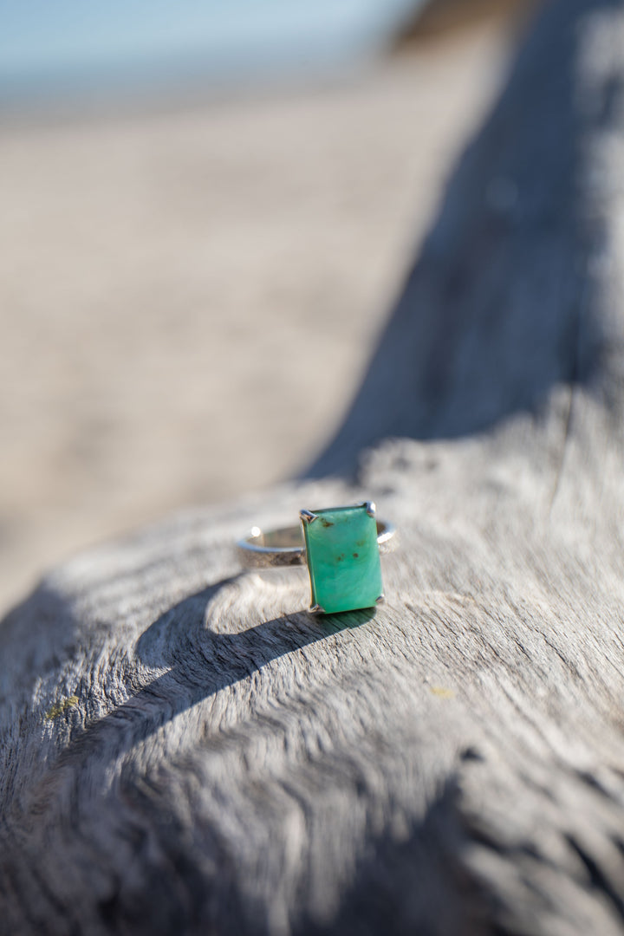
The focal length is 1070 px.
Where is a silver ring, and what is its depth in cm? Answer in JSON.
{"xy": [327, 553], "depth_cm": 13.1}
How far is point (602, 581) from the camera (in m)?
0.131
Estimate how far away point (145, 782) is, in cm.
10.5
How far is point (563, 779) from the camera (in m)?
0.099
